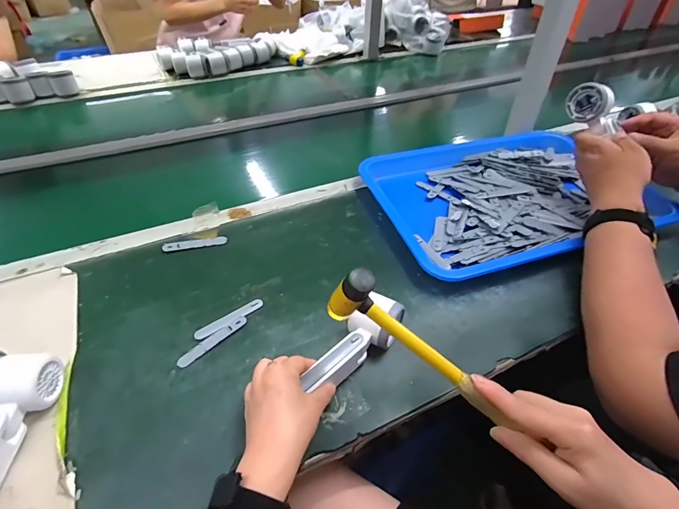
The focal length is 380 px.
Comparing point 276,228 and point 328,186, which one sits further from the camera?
point 328,186

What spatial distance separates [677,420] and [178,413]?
1.644 feet

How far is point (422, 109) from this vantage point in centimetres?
204.3

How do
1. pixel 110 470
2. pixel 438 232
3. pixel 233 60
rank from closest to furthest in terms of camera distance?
pixel 110 470 < pixel 438 232 < pixel 233 60

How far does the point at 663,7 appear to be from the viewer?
1.68 meters

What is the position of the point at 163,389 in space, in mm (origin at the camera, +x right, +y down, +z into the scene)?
(-201, 155, 424)

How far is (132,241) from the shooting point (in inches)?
23.50

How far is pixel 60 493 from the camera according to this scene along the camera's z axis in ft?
1.13

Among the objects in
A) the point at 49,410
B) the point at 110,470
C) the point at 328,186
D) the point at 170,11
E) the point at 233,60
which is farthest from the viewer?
the point at 170,11

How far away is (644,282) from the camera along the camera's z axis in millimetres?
448

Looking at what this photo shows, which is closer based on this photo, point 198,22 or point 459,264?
point 459,264

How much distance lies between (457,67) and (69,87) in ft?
5.47

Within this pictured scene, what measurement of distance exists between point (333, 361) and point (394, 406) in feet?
0.29

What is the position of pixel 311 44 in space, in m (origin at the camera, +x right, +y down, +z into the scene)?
(-0.096, -0.702, 1.282)

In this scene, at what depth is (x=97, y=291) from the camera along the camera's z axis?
526 mm

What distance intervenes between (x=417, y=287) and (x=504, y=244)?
6.27 inches

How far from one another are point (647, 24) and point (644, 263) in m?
1.90

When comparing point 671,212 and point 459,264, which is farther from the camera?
point 671,212

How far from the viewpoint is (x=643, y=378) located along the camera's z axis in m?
0.38

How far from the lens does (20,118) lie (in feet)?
3.29

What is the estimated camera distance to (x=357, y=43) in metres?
1.31

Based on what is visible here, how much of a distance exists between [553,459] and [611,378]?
0.675 feet

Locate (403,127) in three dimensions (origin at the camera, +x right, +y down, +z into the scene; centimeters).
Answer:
(34.5, -69.1, 208.3)
